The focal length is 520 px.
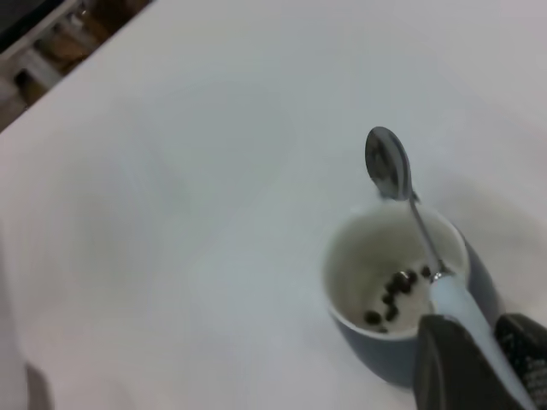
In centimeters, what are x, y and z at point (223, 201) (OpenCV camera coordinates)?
(-4.1, -0.8, 47.2)

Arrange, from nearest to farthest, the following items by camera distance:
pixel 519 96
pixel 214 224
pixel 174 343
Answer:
1. pixel 519 96
2. pixel 174 343
3. pixel 214 224

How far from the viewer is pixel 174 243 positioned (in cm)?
47.4

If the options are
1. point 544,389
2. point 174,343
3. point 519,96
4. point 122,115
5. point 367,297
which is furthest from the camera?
point 122,115

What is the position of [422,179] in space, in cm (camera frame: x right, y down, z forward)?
(11.3, -2.2, 38.5)

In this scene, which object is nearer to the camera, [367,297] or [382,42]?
[367,297]

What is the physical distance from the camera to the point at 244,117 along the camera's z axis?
0.51m

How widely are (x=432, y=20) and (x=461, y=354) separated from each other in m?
0.42

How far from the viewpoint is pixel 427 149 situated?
396mm

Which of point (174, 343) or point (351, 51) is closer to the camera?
point (174, 343)

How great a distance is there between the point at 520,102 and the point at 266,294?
233mm

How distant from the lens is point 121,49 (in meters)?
0.70

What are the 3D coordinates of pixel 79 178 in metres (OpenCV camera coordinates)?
(-0.216, -0.035, 0.596)

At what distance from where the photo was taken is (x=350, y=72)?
47.3 cm

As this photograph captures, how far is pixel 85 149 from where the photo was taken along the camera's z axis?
62.0cm

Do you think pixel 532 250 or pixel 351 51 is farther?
pixel 351 51

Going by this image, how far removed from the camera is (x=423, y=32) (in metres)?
0.46

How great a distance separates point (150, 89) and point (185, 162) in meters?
0.14

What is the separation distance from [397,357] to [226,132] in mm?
313

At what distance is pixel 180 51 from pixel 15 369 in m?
0.39

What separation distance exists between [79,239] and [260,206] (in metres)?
0.21

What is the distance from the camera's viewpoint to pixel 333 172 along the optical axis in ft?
1.40

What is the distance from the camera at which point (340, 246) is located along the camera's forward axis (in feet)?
0.94
